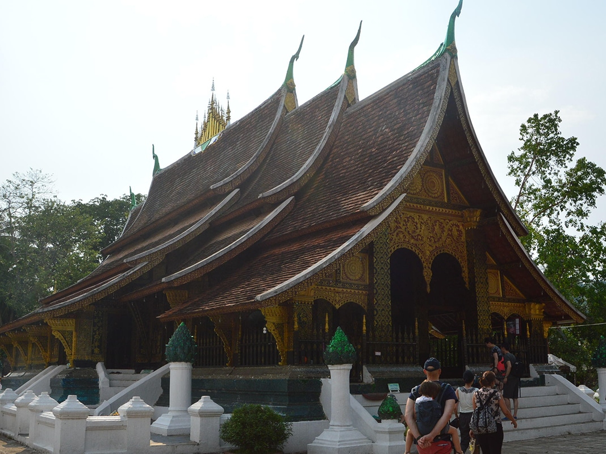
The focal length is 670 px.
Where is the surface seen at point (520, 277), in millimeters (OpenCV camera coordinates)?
(3952, 913, 12054)

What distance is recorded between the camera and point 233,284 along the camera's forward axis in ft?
34.2

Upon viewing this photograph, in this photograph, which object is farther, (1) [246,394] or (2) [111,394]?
(2) [111,394]

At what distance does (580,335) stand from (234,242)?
17.9 metres

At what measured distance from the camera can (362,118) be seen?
13.2 m

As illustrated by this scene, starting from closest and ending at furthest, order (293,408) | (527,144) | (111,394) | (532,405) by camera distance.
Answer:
(293,408), (532,405), (111,394), (527,144)

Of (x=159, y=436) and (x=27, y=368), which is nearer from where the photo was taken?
(x=159, y=436)

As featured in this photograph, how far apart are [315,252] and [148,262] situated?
13.4 feet

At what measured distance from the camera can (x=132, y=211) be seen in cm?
2272

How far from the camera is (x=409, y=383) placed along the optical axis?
9.93 m

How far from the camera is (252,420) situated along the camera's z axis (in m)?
7.93

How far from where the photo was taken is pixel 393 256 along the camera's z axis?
45.2 ft

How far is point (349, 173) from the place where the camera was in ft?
39.3

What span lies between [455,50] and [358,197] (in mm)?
3158

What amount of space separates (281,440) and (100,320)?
6.85 m

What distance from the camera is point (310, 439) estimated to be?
8.63 m

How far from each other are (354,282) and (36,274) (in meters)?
22.6

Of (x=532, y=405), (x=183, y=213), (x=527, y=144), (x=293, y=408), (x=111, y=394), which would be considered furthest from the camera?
(x=527, y=144)

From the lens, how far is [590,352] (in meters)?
24.0

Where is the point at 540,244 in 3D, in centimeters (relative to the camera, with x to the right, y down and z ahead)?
(800, 60, 2234)

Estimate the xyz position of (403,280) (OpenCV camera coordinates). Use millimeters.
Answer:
(2049, 1093, 13595)

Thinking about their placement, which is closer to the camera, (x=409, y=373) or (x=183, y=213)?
(x=409, y=373)

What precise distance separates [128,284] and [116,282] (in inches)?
50.5
